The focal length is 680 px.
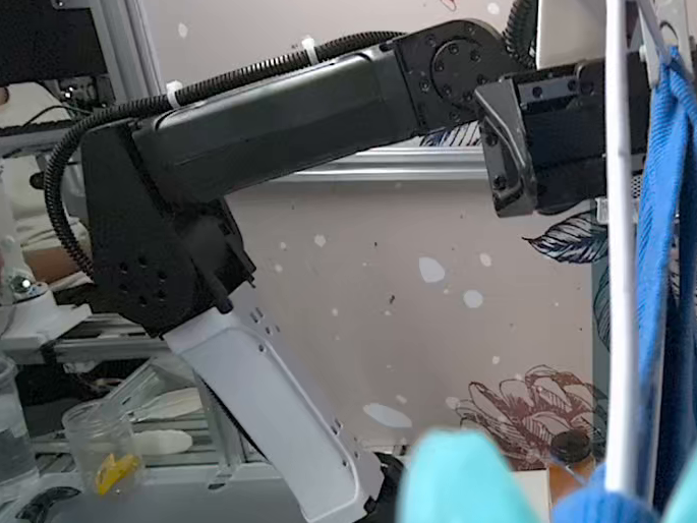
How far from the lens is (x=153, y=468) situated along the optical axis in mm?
1015

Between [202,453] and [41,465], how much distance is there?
201mm

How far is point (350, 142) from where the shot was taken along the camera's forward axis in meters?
0.48

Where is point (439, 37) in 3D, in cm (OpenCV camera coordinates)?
(5.9, -12.7, 44.4)

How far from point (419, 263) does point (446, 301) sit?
5.6 cm

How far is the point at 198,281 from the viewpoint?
52.0 cm

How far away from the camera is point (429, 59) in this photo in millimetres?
448

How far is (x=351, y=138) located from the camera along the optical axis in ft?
1.57

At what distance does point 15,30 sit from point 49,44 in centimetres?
3.2

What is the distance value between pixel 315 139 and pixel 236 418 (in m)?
0.21

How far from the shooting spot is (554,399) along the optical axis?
87.5 centimetres

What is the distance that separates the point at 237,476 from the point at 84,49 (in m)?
0.52

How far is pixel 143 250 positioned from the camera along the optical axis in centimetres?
51.7

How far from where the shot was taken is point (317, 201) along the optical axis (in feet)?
2.91

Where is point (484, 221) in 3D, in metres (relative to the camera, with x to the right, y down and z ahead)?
(0.166, -0.047, 0.836)

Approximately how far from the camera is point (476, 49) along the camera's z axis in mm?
436

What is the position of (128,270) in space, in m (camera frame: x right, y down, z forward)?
(-0.131, 0.009, 0.523)
